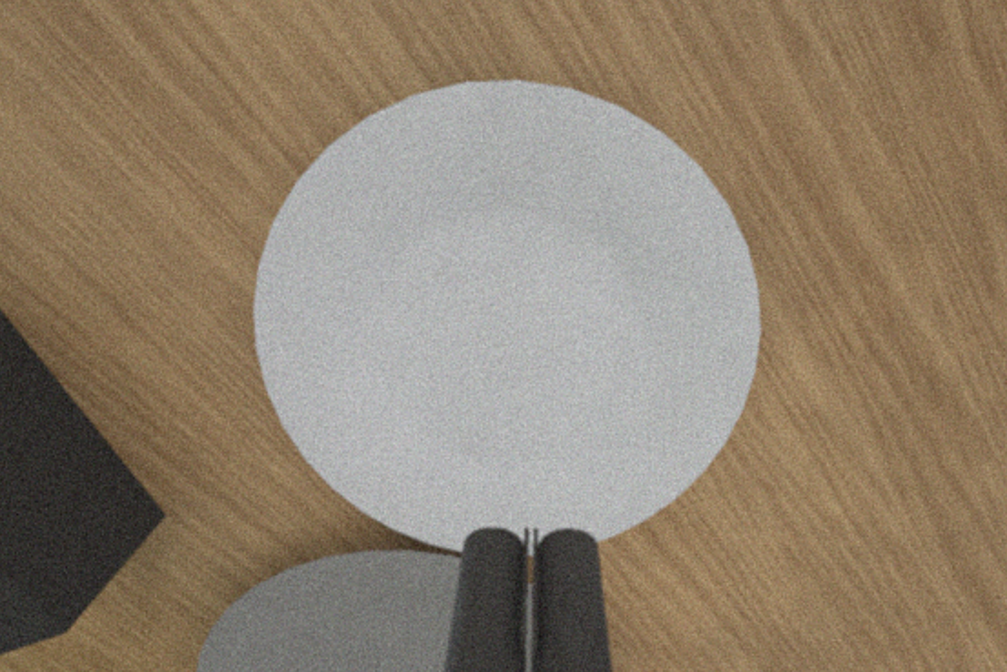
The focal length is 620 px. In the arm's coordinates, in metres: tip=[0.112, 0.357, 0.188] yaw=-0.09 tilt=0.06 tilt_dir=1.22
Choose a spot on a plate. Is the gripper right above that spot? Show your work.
Plate: at (507, 315)
Spot straight below the gripper: (530, 352)
Error right in the picture ≈ -0.008 m
Error up in the picture ≈ 0.013 m
Picture right, in the arm's axes = (cos(yaw), sin(yaw)) = (cos(-0.09), sin(-0.09)) = (0.996, -0.090)
Picture up, in the arm's axes = (-sin(yaw), cos(yaw)) = (0.090, 0.996)
Move = error right × picture right + error up × picture up = -0.008 × (0.996, -0.090) + 0.013 × (0.090, 0.996) = (-0.007, 0.014) m
Goal = tip + move = (0.112, 0.357) + (-0.007, 0.014) = (0.105, 0.371) m
Length of the move = √((-0.007)² + 0.014²) = 0.016 m
Lined up (within 0.02 m)? 0.016 < 0.02, so yes
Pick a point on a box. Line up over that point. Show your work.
Box: at (31, 496)
Spot straight below the gripper: (530, 352)
Error right in the picture ≈ -0.158 m
Error up in the picture ≈ -0.037 m
Picture right, in the arm's axes = (cos(yaw), sin(yaw)) = (cos(-0.09), sin(-0.09)) = (0.996, -0.090)
Picture up, in the arm's axes = (-sin(yaw), cos(yaw)) = (0.090, 0.996)
Move = error right × picture right + error up × picture up = -0.158 × (0.996, -0.090) + (-0.037) × (0.090, 0.996) = (-0.161, -0.023) m
Goal = tip + move = (0.112, 0.357) + (-0.161, -0.023) = (-0.049, 0.334) m
Length of the move = √((-0.161)² + (-0.023)²) = 0.163 m
Lined up to begin with (within 0.02 m)? 0.163 ≥ 0.02, so no
